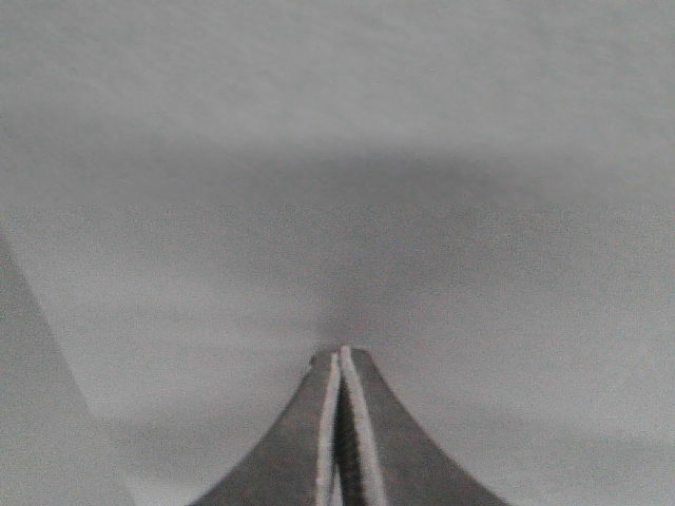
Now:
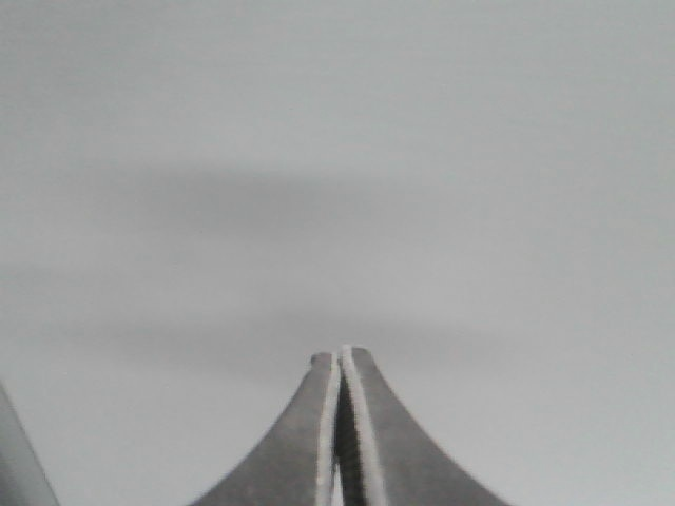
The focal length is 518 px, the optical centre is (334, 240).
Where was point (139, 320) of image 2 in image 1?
hidden
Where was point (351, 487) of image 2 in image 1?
on the gripper
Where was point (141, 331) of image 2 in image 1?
hidden
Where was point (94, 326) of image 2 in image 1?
hidden
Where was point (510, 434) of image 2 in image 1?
out of view
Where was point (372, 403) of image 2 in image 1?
on the gripper
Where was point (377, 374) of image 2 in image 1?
on the gripper
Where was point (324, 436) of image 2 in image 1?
on the gripper
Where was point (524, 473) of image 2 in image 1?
out of view
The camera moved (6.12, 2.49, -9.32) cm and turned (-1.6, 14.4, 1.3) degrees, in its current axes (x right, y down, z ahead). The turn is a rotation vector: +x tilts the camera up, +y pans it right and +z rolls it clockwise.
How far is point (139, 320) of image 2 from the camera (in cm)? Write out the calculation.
In image 1: hidden, so can't triangulate
Estimated depth ≈ 28.0 cm
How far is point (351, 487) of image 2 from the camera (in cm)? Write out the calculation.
In image 1: it moves with the camera, so can't triangulate
Estimated depth ≈ 9.3 cm
